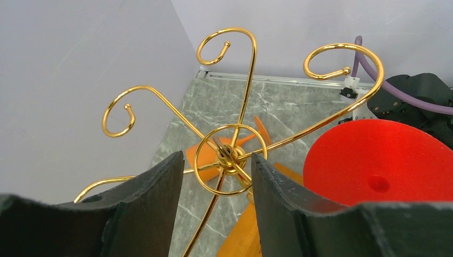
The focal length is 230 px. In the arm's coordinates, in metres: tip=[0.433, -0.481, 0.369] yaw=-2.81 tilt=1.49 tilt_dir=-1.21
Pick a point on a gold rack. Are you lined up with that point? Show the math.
Gold rack: at (232, 159)
Going straight down, the gripper lands at: (229, 176)
Error right in the picture: about 0.004 m
Error up in the picture: about 0.011 m
Picture right, in the arm's axes = (cos(yaw), sin(yaw)) = (cos(-2.81), sin(-2.81)) = (-0.946, -0.326)
Picture up, in the arm's axes = (-sin(yaw), cos(yaw)) = (0.326, -0.946)
Move = error right * picture right + error up * picture up = 0.004 * (-0.946, -0.326) + 0.011 * (0.326, -0.946) = (0.000, -0.012) m
Target = tip + move = (0.433, -0.481) + (0.000, -0.012) = (0.433, -0.493) m
Distance to move = sqrt(0.000^2 + (-0.012)^2) = 0.012 m
Lined up (within 0.02 m)? 0.012 < 0.02, so yes
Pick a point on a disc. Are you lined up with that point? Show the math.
Disc: at (376, 160)
Going straight down, the gripper lands at: (229, 176)
Error right in the picture: about 0.091 m
Error up in the picture: about -0.012 m, after correcting for the viewing angle (in raw pixels, the point is above the landing spot)
Picture right, in the arm's axes = (cos(yaw), sin(yaw)) = (cos(-2.81), sin(-2.81)) = (-0.946, -0.326)
Picture up, in the arm's axes = (-sin(yaw), cos(yaw)) = (0.326, -0.946)
Move = error right * picture right + error up * picture up = 0.091 * (-0.946, -0.326) + (-0.012) * (0.326, -0.946) = (-0.090, -0.018) m
Target = tip + move = (0.433, -0.481) + (-0.090, -0.018) = (0.343, -0.499) m
Distance to move = sqrt((-0.090)^2 + (-0.018)^2) = 0.092 m
Lined up (within 0.02 m)? 0.092 >= 0.02, so no
